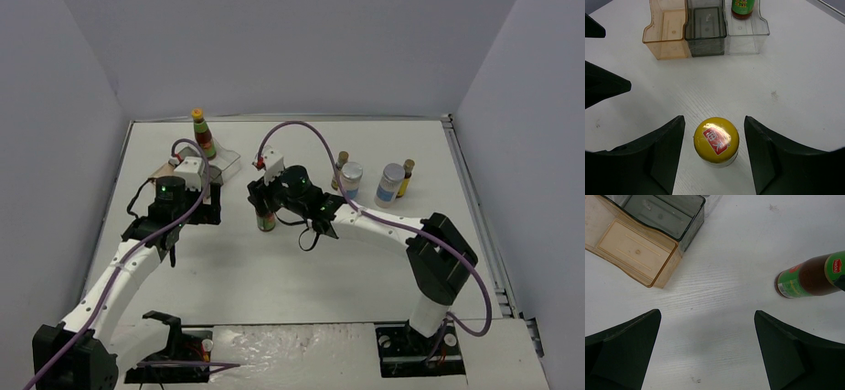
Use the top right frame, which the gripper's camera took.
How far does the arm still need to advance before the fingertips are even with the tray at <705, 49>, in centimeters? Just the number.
20.7
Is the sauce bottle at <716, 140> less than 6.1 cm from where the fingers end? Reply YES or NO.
YES
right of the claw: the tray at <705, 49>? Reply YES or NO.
NO
